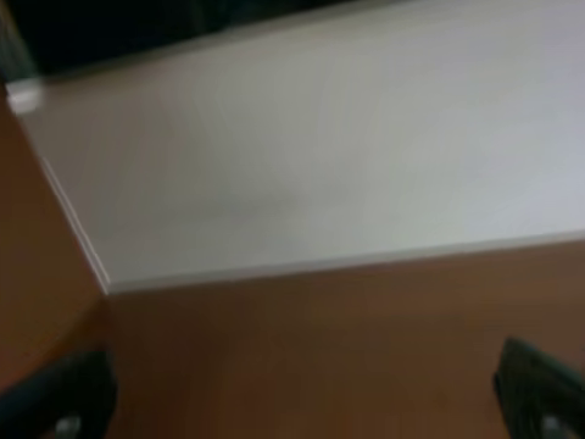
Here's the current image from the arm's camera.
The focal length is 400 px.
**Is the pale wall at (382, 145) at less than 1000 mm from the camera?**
Yes

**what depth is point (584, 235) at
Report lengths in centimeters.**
Approximately 59.0 cm.

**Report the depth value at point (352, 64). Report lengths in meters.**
Estimated at 0.547 m.

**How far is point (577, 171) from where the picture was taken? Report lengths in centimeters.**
Approximately 55.7 cm.

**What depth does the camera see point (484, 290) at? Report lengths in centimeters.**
Roughly 53.6 cm from the viewpoint.

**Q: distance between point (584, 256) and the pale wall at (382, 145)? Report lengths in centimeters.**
I get 33.6 cm.

